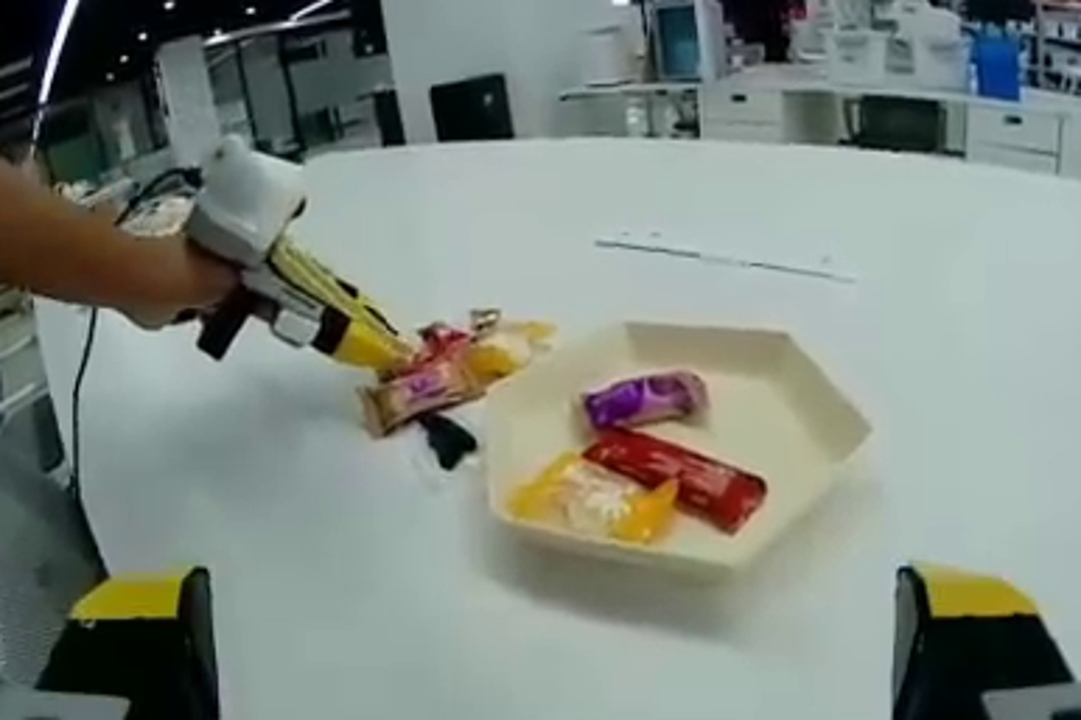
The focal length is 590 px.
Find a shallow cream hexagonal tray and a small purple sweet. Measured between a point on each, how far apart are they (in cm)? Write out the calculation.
Shallow cream hexagonal tray: pixel (779, 421), depth ≈ 33.2 cm
Small purple sweet: pixel (673, 393), depth ≈ 34.3 cm
Offset across the image ≈ 6.7 cm
Depth offset = 34.3 - 33.2 = 1.1 cm
Straight-line distance = √(offset across the image² + depth offset²) = √(6.7² + 1.1²) = 6.8 cm
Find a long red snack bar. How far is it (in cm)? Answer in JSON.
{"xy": [718, 491], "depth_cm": 27.3}
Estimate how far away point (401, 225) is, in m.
0.877
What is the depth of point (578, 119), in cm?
327.0
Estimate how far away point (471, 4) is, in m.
2.860
